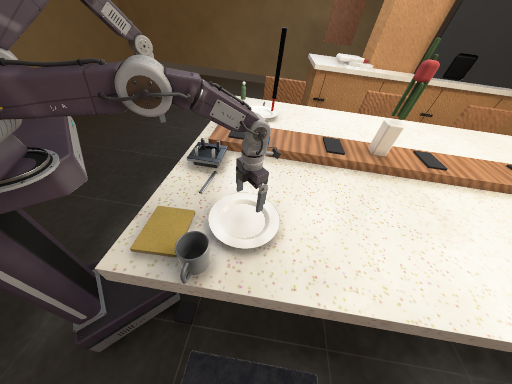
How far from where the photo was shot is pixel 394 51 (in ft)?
8.944

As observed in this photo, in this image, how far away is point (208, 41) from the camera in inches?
223.42

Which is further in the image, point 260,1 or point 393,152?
point 260,1

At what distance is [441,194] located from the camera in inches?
37.03

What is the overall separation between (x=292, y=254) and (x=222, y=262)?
228 millimetres

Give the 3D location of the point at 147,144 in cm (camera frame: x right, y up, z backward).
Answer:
(-143.3, 62.7, -246.3)

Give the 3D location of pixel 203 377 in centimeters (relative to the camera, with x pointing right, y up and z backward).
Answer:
(-17.5, -61.8, -62.1)

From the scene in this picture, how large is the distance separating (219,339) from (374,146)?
55.00 inches

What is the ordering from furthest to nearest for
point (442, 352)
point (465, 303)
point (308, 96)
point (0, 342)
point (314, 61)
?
point (308, 96) > point (314, 61) > point (442, 352) > point (0, 342) > point (465, 303)

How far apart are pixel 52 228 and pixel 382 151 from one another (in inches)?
94.13

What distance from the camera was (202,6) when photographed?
5169mm

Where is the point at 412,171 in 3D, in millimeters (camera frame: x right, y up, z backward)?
(828, 108, -986)

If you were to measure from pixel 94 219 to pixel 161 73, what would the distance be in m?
1.766

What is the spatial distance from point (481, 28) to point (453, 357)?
3.703 metres

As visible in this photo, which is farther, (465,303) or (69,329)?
(69,329)

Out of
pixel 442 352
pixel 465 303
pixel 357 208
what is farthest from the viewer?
pixel 442 352

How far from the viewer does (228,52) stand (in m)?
5.795

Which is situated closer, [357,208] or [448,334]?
[448,334]

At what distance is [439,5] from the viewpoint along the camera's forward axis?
7.796 ft

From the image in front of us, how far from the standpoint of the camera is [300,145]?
1058 mm

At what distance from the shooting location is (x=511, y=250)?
72.0 centimetres

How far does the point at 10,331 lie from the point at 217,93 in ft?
5.536

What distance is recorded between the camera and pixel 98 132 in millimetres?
2562
